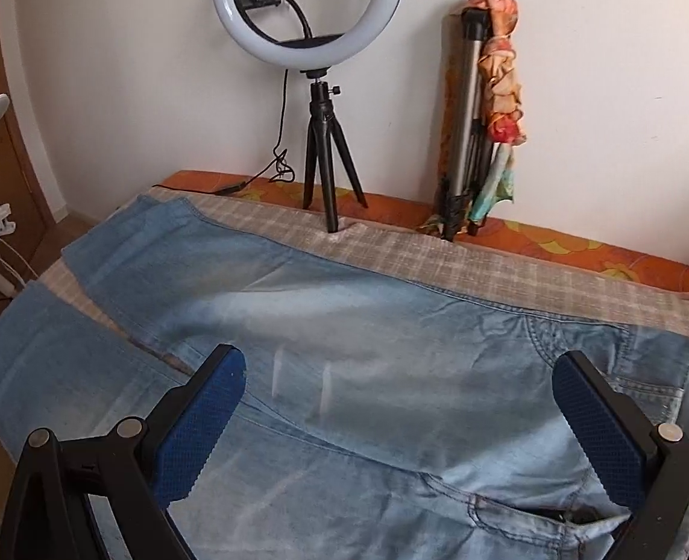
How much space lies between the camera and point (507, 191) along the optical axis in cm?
43.8

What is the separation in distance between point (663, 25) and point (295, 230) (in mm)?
566

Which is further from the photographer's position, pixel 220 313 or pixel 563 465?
pixel 220 313

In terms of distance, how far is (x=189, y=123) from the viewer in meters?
0.694

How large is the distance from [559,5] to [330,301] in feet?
1.449

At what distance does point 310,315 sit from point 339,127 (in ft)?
0.845

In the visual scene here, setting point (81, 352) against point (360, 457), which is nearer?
point (360, 457)

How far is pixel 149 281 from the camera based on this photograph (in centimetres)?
49.9

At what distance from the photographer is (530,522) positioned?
0.720 ft

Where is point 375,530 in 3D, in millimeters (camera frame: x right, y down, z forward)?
(17, 199, 248)

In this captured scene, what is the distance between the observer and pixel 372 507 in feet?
0.863

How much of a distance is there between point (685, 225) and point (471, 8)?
0.404m

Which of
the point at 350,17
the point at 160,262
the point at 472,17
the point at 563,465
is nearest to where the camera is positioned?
the point at 563,465

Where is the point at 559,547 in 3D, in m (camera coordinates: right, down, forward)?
(0.155, 0.215, 0.199)

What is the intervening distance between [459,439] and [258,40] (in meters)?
0.488

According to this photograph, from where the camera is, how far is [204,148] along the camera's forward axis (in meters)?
0.717

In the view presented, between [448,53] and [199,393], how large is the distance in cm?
45.7

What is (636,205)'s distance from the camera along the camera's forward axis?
378 millimetres

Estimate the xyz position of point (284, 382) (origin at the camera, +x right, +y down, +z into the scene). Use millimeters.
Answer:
(-60, 101, 359)

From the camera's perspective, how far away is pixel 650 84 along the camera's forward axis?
0.277 m

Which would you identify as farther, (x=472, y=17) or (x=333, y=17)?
(x=333, y=17)

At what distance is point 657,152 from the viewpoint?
12.62 inches

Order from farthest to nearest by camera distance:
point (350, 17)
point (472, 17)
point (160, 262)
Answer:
point (160, 262), point (350, 17), point (472, 17)
